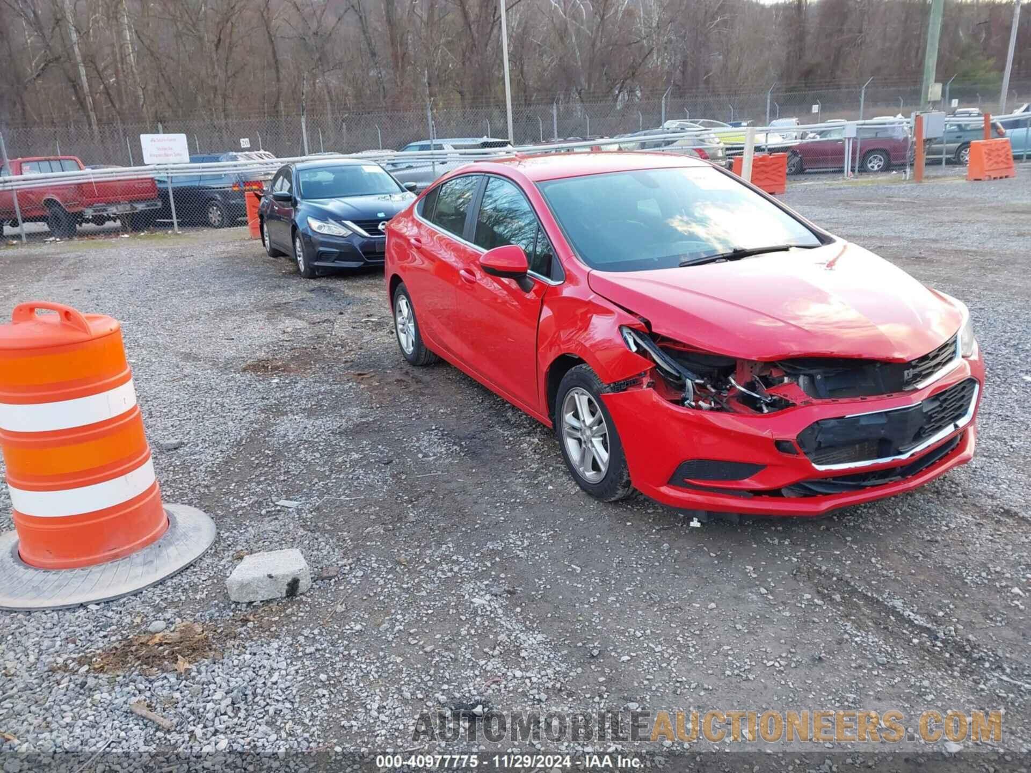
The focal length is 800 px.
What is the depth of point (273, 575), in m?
3.443
